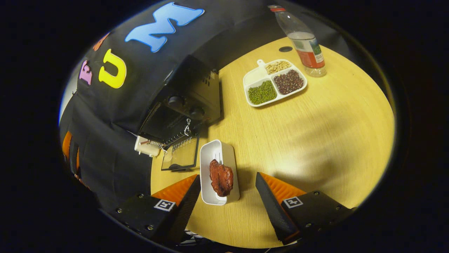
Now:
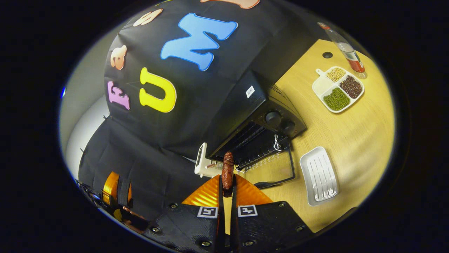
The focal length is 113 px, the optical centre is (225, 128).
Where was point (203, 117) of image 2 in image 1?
[146, 95]
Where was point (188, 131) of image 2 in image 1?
[133, 108]
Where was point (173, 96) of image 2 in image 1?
[123, 74]
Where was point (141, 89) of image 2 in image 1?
[102, 67]
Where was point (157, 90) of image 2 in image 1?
[112, 68]
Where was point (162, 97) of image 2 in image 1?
[115, 75]
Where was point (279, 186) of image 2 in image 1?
[190, 170]
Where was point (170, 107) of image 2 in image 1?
[120, 84]
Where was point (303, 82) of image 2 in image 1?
[242, 72]
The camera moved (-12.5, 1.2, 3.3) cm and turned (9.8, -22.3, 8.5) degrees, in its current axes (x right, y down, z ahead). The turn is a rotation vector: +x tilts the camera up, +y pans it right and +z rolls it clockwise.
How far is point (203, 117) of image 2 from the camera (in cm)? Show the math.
In image 1: (146, 95)
Lens distortion: too large to triangulate
Depth ~ 67.0 cm
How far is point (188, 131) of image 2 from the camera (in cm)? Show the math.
In image 1: (133, 108)
Lens distortion: too large to triangulate
Depth ~ 78.0 cm
